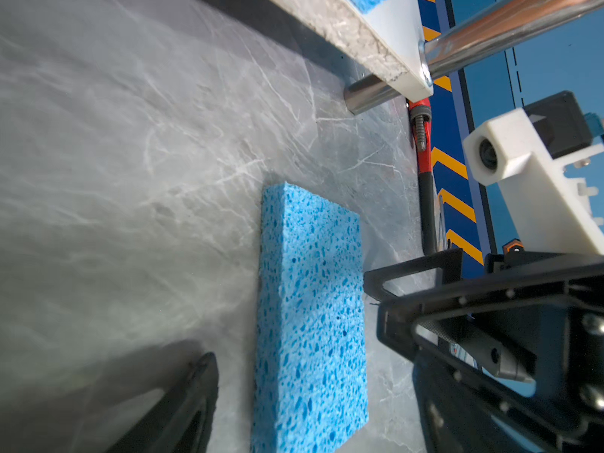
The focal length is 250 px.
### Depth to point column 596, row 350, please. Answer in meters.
0.08m

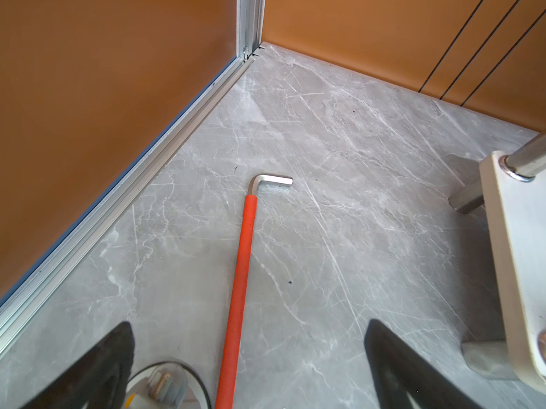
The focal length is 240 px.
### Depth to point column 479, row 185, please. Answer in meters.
0.27m

